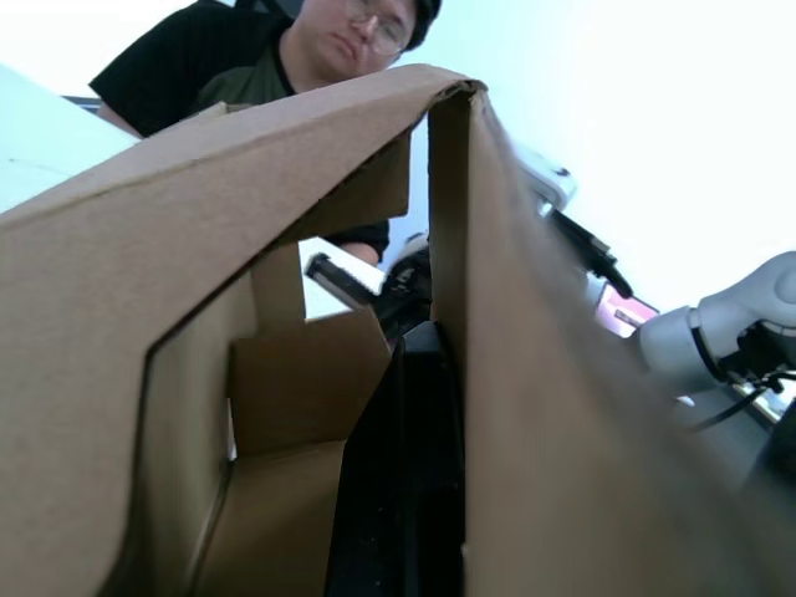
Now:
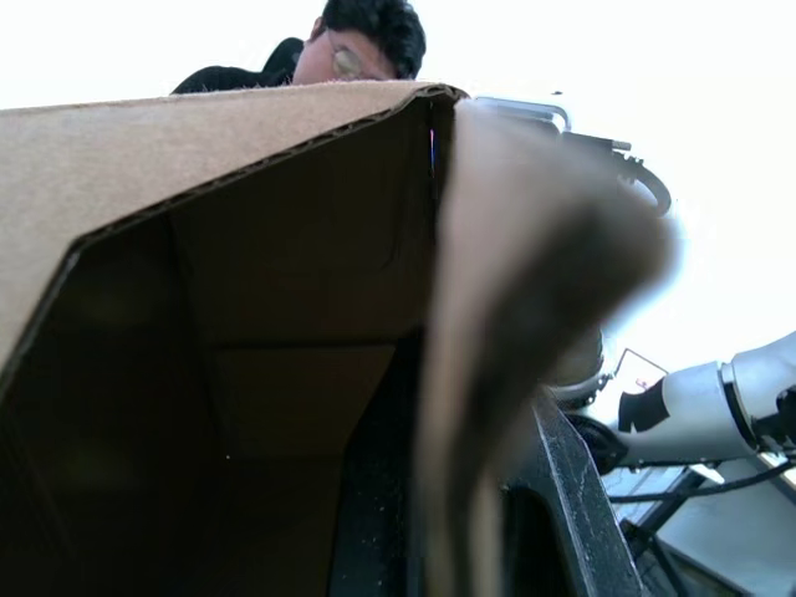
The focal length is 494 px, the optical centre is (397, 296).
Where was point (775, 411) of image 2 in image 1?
[736, 348]
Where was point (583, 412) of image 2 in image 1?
hidden
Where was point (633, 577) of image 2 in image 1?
on the gripper
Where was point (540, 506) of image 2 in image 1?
on the gripper
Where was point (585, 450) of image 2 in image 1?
on the gripper
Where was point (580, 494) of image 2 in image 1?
on the gripper
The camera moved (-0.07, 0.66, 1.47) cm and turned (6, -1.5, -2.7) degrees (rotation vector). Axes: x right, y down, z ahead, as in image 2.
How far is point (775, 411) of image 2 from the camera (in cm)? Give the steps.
Match in image 1: (736, 348)
Lens distortion: too large to triangulate
Depth ≈ 30.1 cm
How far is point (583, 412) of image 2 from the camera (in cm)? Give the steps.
Match in image 1: hidden, so can't triangulate
Depth ≈ 36.4 cm
